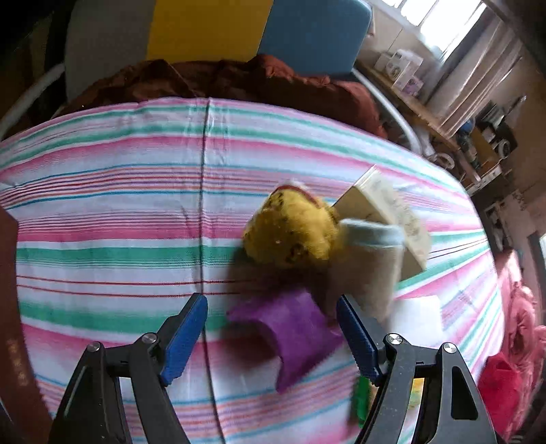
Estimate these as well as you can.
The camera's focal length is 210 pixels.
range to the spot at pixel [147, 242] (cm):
12.7
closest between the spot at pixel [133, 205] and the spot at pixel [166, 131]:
spot at pixel [133, 205]
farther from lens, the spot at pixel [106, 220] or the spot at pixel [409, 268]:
spot at pixel [409, 268]
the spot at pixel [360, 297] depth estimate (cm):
12.1
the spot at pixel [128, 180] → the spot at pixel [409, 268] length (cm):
24.9
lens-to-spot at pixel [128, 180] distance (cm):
14.0
